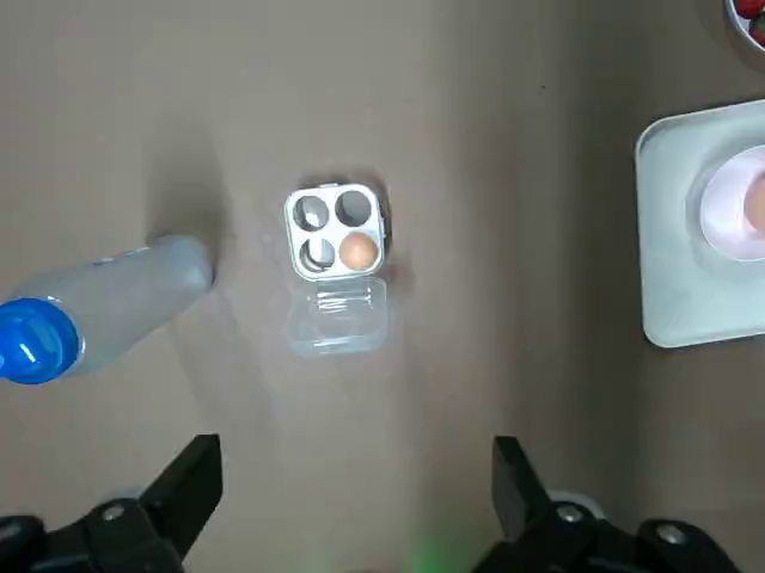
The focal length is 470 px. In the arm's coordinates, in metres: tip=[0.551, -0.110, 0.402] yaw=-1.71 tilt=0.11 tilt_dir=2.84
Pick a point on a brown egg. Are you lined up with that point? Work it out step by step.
Brown egg: pixel (356, 247)
Where the gripper would land: (389, 256)
Offset right in the picture ≈ -0.033 m
Offset up in the picture ≈ 0.018 m
Picture right, in the arm's axes = (cos(yaw), sin(yaw)) = (cos(-1.71), sin(-1.71)) = (-0.139, -0.990)
Picture up, in the arm's axes = (-sin(yaw), cos(yaw)) = (0.990, -0.139)
Move = offset right × picture right + offset up × picture up = -0.033 × (-0.139, -0.990) + 0.018 × (0.990, -0.139) = (0.022, 0.030) m
Target = tip + move = (0.551, -0.110) + (0.022, 0.030) = (0.573, -0.080) m
Length of the move = √(0.022² + 0.030²) = 0.037 m
Lined up (within 0.02 m)? 0.037 ≥ 0.02, so no
